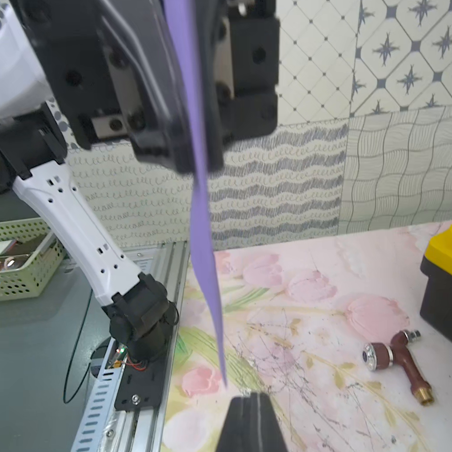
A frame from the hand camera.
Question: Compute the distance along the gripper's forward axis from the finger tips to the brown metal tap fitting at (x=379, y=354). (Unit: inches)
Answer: about 11 inches

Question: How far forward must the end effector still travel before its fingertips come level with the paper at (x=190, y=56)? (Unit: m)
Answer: about 0.02 metres

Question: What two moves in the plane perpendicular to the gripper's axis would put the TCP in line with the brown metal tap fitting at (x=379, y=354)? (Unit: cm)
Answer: right 20 centimetres, then down 26 centimetres

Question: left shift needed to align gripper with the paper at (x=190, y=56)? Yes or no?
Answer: yes

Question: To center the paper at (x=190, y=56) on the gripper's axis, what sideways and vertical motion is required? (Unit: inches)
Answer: left 1 inch, then up 4 inches

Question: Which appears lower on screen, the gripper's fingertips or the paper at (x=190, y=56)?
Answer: the gripper's fingertips

